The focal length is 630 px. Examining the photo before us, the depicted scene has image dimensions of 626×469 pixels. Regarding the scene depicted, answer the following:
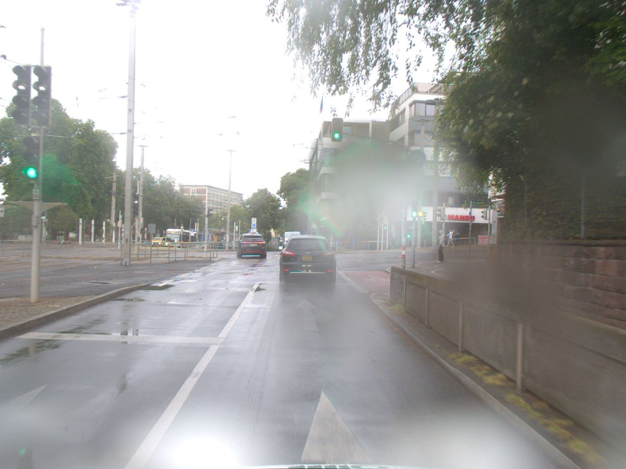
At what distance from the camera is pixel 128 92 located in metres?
28.6

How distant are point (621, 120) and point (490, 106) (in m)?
2.66

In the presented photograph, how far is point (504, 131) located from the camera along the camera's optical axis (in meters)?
11.3

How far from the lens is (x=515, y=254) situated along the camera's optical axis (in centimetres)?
1329

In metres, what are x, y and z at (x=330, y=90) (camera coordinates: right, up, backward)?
(0.36, 2.92, -13.45)

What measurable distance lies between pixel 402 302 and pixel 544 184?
343cm

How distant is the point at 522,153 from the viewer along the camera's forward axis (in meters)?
12.8

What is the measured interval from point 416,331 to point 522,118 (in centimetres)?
407

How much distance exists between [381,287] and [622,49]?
10609mm

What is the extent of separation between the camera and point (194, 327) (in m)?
9.79

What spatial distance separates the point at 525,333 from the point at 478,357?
1249mm

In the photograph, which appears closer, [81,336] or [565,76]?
[81,336]

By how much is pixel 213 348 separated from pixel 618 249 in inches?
228

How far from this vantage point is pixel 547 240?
451 inches

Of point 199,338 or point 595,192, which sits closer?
point 199,338

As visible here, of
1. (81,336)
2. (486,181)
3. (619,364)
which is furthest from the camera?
(486,181)

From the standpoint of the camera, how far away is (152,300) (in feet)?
43.2

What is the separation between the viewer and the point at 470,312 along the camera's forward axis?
26.2ft

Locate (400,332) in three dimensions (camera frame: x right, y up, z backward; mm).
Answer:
(1336, -1445, -9745)

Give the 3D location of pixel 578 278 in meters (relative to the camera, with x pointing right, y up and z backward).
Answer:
(4.29, -0.68, -10.25)

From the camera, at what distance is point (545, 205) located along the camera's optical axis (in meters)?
11.8

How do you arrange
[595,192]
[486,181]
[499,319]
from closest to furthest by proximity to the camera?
1. [499,319]
2. [595,192]
3. [486,181]

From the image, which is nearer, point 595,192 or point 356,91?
point 595,192
